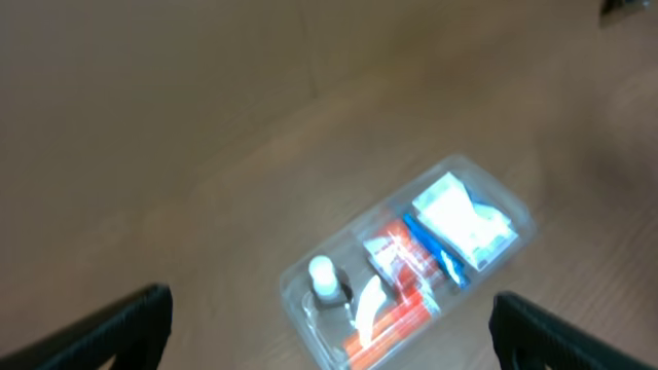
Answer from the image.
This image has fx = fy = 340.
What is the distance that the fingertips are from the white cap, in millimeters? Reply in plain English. Right now, the white cap is 309 mm from the gripper tips.
